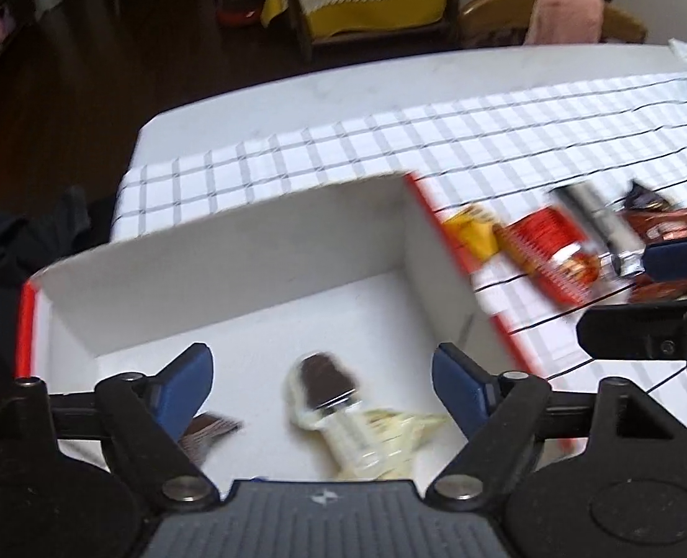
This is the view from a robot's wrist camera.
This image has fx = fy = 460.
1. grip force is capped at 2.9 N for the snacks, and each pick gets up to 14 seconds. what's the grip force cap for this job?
the grip force is capped at 2.9 N.
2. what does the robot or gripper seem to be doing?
it looks like it's moving wrapped snacks into or out of an open box.
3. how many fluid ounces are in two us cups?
16 fluid ounces
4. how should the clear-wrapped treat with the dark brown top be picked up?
gently, without crushing the brown part
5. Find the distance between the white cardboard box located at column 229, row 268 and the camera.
I'd say 13 in.
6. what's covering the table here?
a white cloth with a dark checked line pattern covers part of the table.
